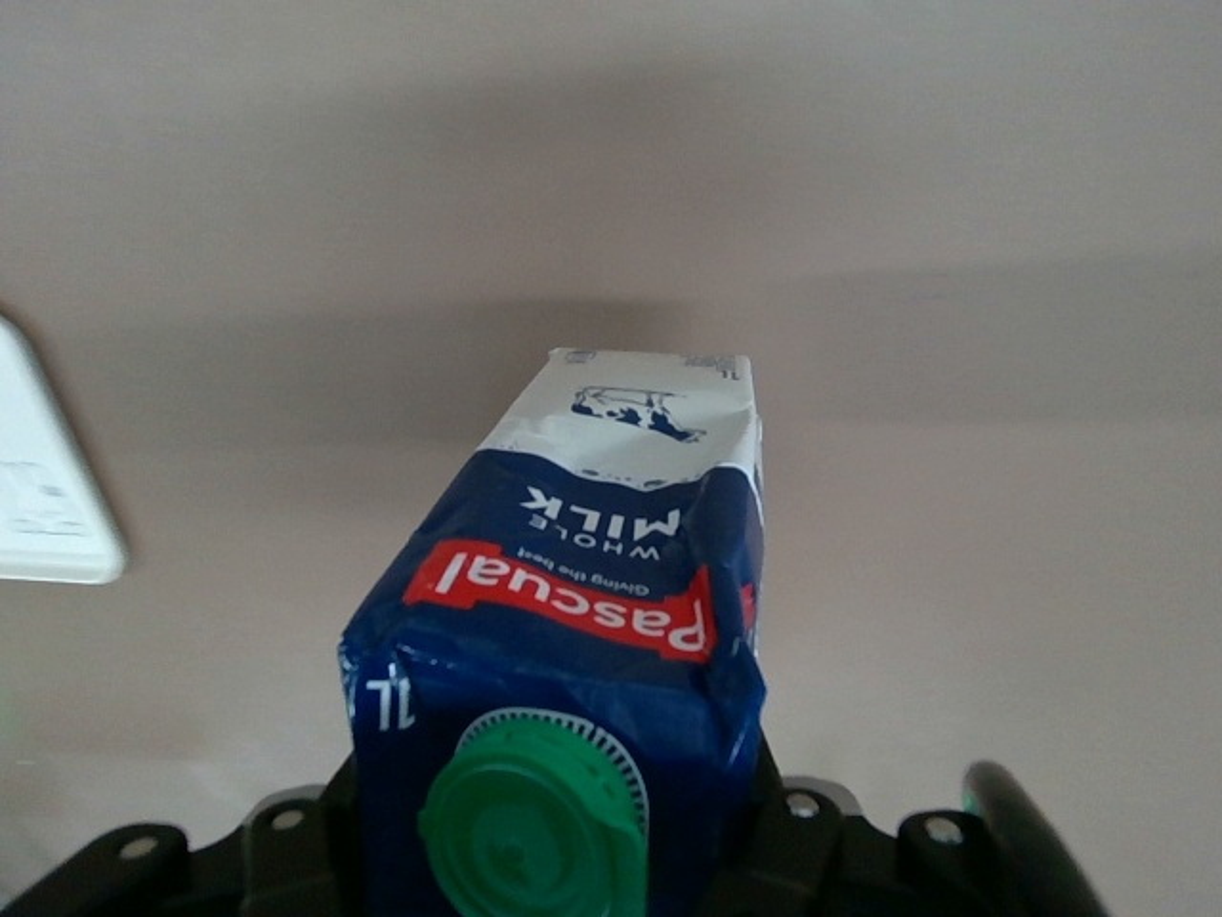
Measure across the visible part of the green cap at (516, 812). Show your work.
Real size ≈ 3.3 cm
Edges: (419, 812), (644, 812)
Size in pixels = 644 − 419 = 225 px
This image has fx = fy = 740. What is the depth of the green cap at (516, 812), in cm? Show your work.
Distance = focal length × real size ÷ size in pixels = 740 × 3.3 ÷ 225 = 10.9 cm
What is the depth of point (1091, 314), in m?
0.358
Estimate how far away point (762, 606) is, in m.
0.483
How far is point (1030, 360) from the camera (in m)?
0.374
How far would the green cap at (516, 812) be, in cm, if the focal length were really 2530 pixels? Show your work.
Distance = focal length × real size ÷ size in pixels = 2530 × 3.3 ÷ 225 = 37.1 cm
